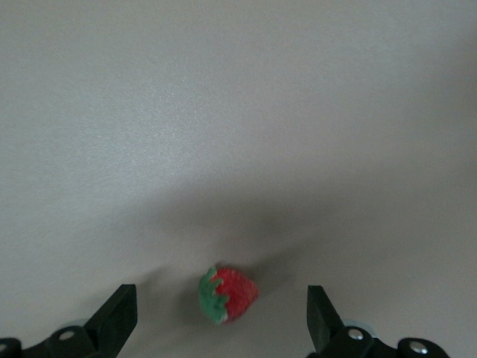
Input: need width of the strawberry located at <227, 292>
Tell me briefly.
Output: A gripper closing on the strawberry located at <227, 292> needs an opening of about 3.1 centimetres.
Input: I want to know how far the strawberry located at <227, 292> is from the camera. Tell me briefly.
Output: From the viewpoint of this photo, the strawberry located at <227, 292> is 16.5 centimetres away.
